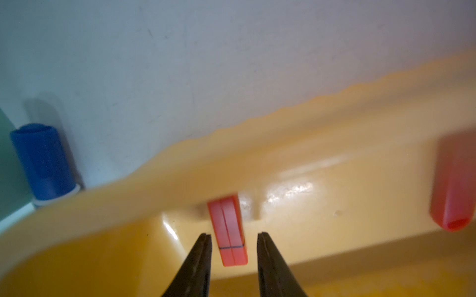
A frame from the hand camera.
Prompt: The blue marker cap or the flat coral-red USB flash drive — which is the hand nearer to?
Response: My pick is the flat coral-red USB flash drive.

